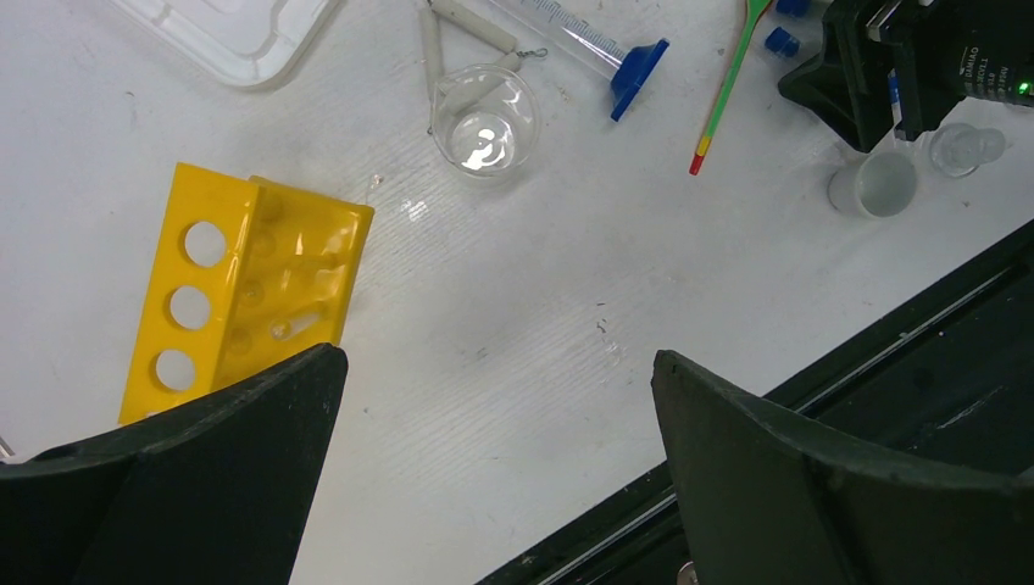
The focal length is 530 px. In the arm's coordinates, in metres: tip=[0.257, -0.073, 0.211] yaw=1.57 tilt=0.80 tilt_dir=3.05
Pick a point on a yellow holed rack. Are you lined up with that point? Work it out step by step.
Yellow holed rack: at (278, 283)
Where the gripper would land if lowered straight down: (479, 296)
Gap right in the picture ≈ -0.125 m
Gap up in the picture ≈ 0.010 m
Picture right, in the arm's axes = (cos(yaw), sin(yaw)) = (cos(1.57), sin(1.57)) = (0.001, 1.000)
Picture up, in the arm's axes = (-sin(yaw), cos(yaw)) = (-1.000, 0.001)
Move = gap right × picture right + gap up × picture up = -0.125 × (0.001, 1.000) + 0.010 × (-1.000, 0.001) = (-0.010, -0.125) m
Target = tip + move = (0.257, -0.073) + (-0.010, -0.125) = (0.247, -0.198) m
Length of the move = √((-0.010)² + (-0.125)²) = 0.125 m
Lined up (within 0.02 m)? 0.125 ≥ 0.02, so no
